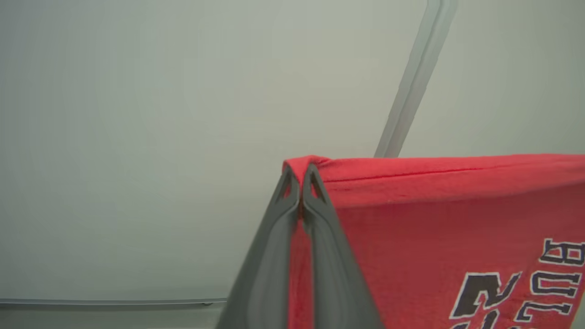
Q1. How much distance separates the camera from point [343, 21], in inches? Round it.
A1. 16

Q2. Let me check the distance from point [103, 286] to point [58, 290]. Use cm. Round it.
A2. 11

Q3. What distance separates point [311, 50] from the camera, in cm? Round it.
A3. 43

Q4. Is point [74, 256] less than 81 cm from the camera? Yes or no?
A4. Yes.

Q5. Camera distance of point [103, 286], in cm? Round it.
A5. 53

